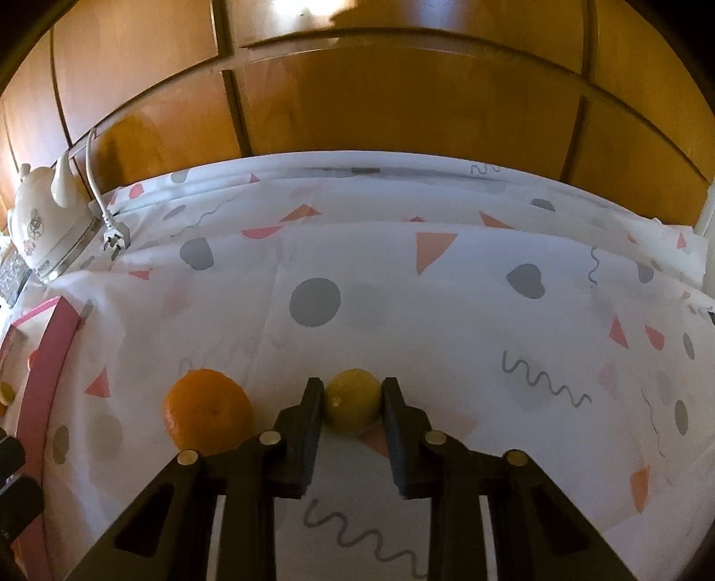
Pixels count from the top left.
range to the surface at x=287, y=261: 17 centimetres
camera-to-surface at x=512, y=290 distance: 15 centimetres
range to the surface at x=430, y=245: 16 centimetres
